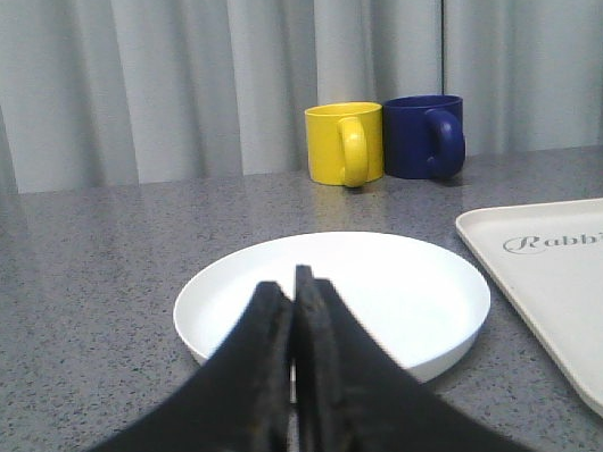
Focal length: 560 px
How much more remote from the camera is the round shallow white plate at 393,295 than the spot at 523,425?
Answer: How much farther the round shallow white plate at 393,295 is than the spot at 523,425 from the camera: 0.117 m.
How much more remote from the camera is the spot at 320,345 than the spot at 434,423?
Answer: How much farther the spot at 320,345 is than the spot at 434,423 from the camera: 0.024 m.
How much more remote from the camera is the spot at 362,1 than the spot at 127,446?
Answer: How much farther the spot at 362,1 is than the spot at 127,446 from the camera: 0.590 m.
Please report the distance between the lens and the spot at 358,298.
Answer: Seen from the camera, the spot at 358,298 lies at a depth of 0.369 m.
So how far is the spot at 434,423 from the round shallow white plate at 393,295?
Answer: The 3D distance between the spot at 434,423 and the round shallow white plate at 393,295 comes to 0.301 m.
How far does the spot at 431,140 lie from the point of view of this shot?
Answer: The spot at 431,140 sits 0.596 m from the camera.
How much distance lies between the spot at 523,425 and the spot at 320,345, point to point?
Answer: The straight-line distance between the spot at 523,425 and the spot at 320,345 is 0.193 m.
